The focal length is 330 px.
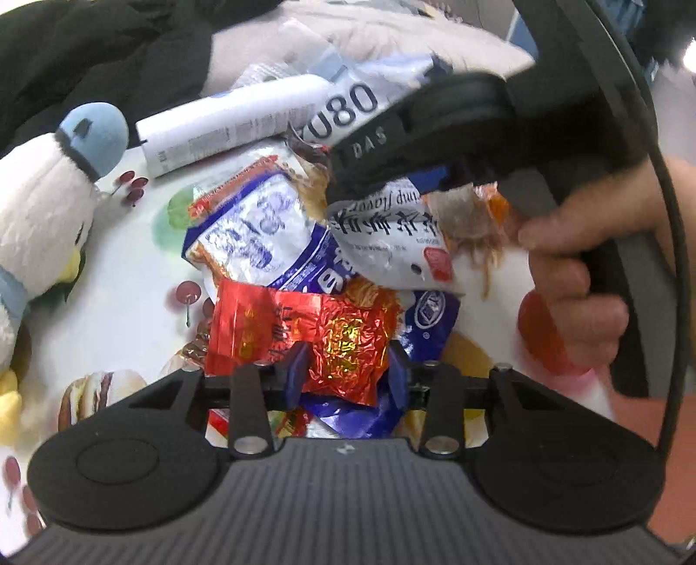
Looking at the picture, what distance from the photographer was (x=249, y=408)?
0.074 m

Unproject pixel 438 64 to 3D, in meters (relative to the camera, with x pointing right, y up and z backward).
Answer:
(0.089, 0.207, -0.267)

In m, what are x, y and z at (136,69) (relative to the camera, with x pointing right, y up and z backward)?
(-0.257, 0.248, -0.274)

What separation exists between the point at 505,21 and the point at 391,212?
6.277ft

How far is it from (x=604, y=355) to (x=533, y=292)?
0.147 meters

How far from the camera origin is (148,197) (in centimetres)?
25.1

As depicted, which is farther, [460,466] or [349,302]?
[349,302]

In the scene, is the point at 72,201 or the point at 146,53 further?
the point at 146,53

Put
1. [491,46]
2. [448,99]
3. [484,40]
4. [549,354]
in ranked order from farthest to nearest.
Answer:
[484,40] → [491,46] → [549,354] → [448,99]

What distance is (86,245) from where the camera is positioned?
211mm

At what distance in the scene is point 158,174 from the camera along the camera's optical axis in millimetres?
259

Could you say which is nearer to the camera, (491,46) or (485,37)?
(491,46)

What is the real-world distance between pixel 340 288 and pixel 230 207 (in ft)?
0.301

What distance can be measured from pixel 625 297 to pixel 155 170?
34.1cm

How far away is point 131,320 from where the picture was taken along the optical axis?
18.2 cm

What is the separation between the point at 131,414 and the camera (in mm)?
61

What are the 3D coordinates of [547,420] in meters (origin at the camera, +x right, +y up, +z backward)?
(0.047, -0.035, -0.061)

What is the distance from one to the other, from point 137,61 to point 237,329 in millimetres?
379

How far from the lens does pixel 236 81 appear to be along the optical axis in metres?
0.333

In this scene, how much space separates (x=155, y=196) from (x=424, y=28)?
68.8 cm

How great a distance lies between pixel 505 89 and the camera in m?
0.079

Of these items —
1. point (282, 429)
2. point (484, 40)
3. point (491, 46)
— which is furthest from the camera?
point (484, 40)

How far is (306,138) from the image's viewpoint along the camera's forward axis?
31.2 centimetres
